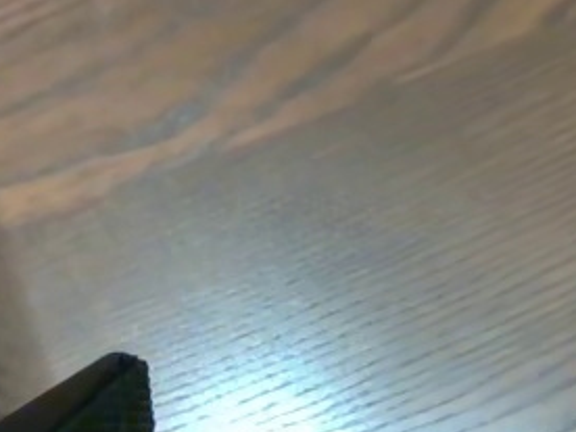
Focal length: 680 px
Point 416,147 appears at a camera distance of 10.9in.
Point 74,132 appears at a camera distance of 11.6in.
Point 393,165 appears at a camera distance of 11.0in.
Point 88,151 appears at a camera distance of 11.6in.
